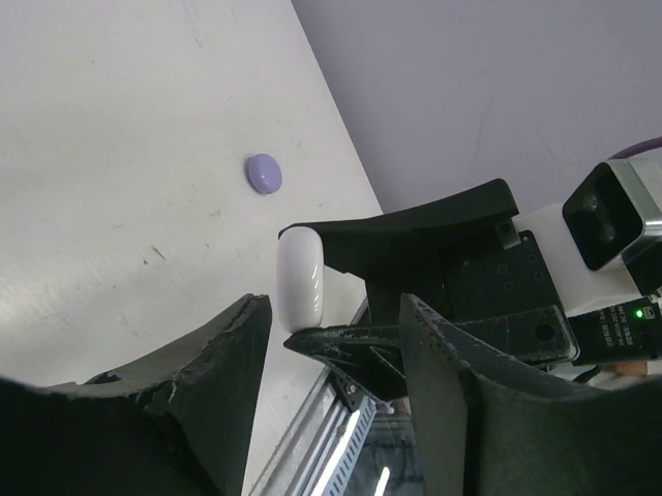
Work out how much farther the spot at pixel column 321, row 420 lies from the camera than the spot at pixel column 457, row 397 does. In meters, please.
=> Roughly 0.424m
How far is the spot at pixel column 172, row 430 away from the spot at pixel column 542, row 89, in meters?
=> Roughly 0.740m
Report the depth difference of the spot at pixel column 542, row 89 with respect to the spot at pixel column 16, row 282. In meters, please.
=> Roughly 0.378m
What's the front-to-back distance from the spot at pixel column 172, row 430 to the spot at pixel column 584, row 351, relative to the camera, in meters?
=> Roughly 0.180m
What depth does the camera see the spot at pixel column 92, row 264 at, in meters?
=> Roughly 0.306m
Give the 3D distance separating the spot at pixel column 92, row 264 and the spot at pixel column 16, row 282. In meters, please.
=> Roughly 0.051m
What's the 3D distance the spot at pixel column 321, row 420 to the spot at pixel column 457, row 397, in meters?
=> Roughly 0.462m
